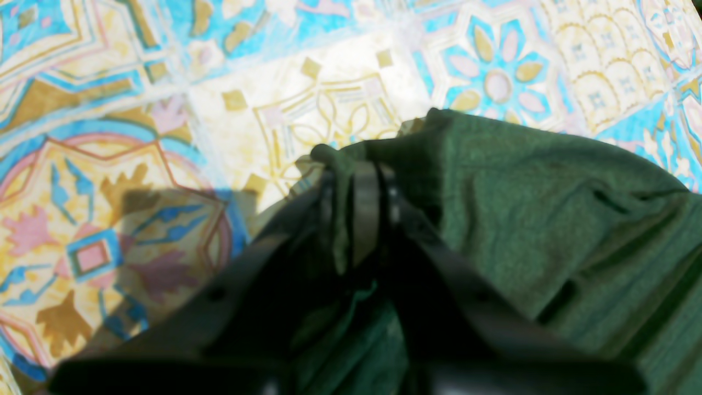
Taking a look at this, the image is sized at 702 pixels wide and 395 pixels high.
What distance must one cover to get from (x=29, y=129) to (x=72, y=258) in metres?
0.044

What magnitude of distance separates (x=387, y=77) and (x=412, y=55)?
0.017 m

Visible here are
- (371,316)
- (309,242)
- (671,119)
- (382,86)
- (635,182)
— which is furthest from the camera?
(671,119)

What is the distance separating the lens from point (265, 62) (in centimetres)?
11.7

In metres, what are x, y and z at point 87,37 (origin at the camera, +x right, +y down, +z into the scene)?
(-0.094, -0.057, 0.102)

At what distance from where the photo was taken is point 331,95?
12.4 cm

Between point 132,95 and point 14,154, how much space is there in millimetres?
40

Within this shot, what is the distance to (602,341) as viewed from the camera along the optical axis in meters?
0.139

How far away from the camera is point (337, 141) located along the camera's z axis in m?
0.122

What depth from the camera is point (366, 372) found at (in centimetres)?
10.7

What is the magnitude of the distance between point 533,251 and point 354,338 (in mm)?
88

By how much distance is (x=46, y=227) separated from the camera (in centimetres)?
9.4

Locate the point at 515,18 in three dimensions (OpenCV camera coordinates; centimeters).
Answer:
(8.3, -9.5, 15.4)

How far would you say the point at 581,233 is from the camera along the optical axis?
0.139 m

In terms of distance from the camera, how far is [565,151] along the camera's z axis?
0.140 metres

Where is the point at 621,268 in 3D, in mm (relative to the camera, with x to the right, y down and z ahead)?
(125, 32, 139)

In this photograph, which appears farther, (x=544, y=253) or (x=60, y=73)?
(x=544, y=253)

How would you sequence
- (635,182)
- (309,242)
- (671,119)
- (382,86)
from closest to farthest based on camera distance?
(309,242)
(382,86)
(635,182)
(671,119)

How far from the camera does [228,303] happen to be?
61 millimetres

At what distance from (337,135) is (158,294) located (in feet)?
0.282

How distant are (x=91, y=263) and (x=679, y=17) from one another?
1.153 feet

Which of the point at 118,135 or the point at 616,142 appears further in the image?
the point at 616,142

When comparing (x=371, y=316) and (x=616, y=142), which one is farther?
(x=616, y=142)
